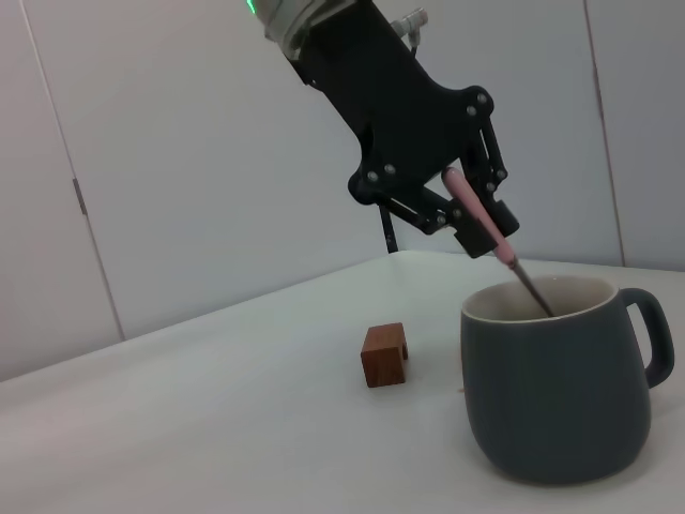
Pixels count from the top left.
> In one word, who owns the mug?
Unknown
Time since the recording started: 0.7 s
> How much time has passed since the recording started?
0.7 seconds have passed since the recording started.
> Find the distance between the pink spoon near 463,193 and the camera. I need it in cm.
36.2 cm
> Need depth of pixel 482,223 from the camera. I need it in cm.
36.6 cm
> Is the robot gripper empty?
No, it isn't empty.
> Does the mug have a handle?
Yes, the mug has a handle on its right side.
